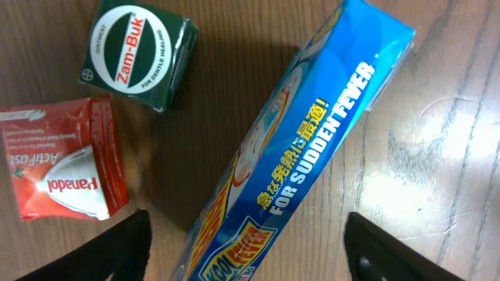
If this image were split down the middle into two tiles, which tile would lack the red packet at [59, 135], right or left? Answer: right
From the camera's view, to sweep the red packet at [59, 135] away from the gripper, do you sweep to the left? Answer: yes
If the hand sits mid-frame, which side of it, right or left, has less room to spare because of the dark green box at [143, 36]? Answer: left
